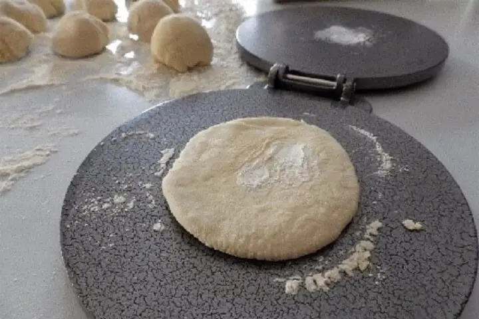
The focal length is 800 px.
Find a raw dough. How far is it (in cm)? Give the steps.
Location: (263, 188)
Edges: (162, 185), (358, 191)
Span in pixels = √((358 − 162)² + (191 − 185)²) = 196 px
Actual span ≈ 11.5 cm
Distance from the camera = focal length × actual span / span in pixels = 800 × 11.5 / 196 = 46.9 cm
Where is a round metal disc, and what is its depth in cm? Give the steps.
Location: (344, 46)
Edges: (236, 34), (446, 56)
Span in pixels = √((446 − 236)² + (56 − 34)²) = 211 px
Actual span ≈ 17.6 cm
Distance from the camera = focal length × actual span / span in pixels = 800 × 17.6 / 211 = 66.7 cm
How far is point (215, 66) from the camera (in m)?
0.665
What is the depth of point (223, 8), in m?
0.792
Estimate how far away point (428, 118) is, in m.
0.604
